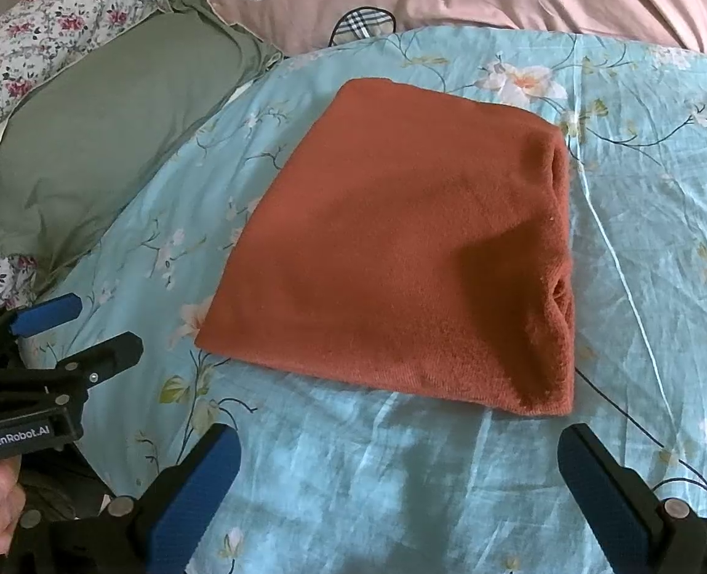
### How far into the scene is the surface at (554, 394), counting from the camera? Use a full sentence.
The surface at (554, 394) has a depth from the camera of 13.9 centimeters.

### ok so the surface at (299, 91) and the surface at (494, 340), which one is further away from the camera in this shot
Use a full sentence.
Of the surface at (299, 91) and the surface at (494, 340), the one farther from the camera is the surface at (299, 91).

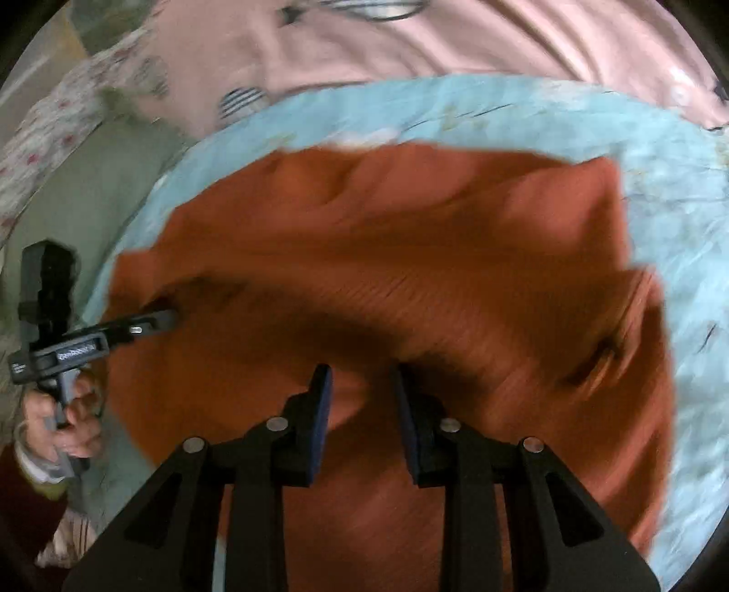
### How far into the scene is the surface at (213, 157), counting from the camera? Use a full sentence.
The surface at (213, 157) has a depth from the camera of 35.5 centimeters.

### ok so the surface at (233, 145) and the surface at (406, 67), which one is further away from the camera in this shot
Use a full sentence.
Of the surface at (233, 145) and the surface at (406, 67), the one farther from the camera is the surface at (233, 145).

